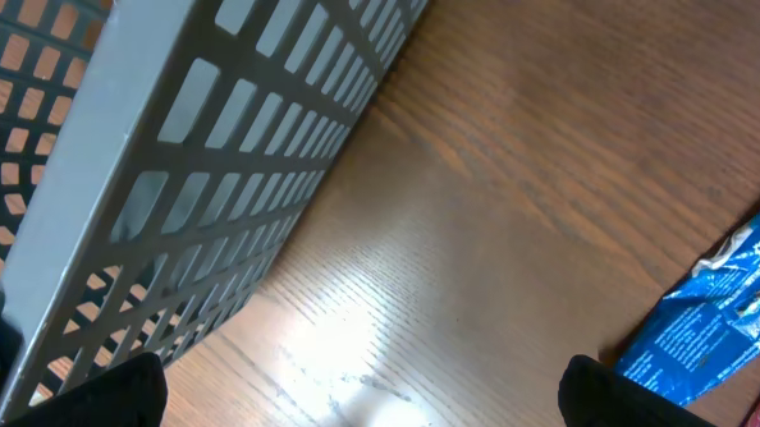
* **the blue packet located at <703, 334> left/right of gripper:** right
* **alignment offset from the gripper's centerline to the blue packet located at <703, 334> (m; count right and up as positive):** [0.230, -0.112]
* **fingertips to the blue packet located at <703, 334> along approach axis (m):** 0.147
